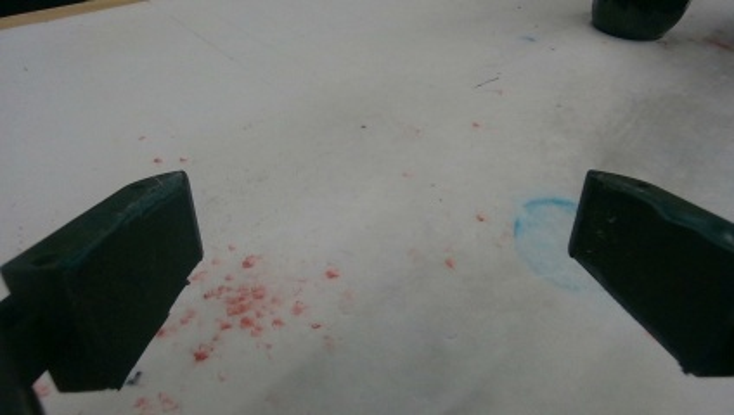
What's the as-the-crow-flies distance from the spot at 397,163 to the spot at 362,33 (millimeters)? Roughly is fine. Return JSON. Answer: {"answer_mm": 165}
Would you say the spot at 362,33 or the spot at 149,204 is farther from the camera? Return JSON. Answer: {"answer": "spot at 362,33"}
which is deeper the spot at 77,187 or the spot at 172,236
Return JSON. Answer: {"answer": "spot at 77,187"}
the spot at 553,38 or the spot at 0,165 nearer to camera
Return JSON. Answer: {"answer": "spot at 0,165"}
Any idea how far the spot at 553,38 is from the spot at 0,165 (millimeters)? Roughly is fine. Return JSON. Answer: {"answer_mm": 366}
depth of the spot at 397,163
Measure in millimeters. Roughly is fine. Return JSON. Answer: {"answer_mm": 184}
how far the spot at 172,236 from the spot at 77,187
Measure in millimeters. Roughly is fine. Return JSON. Answer: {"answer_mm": 131}
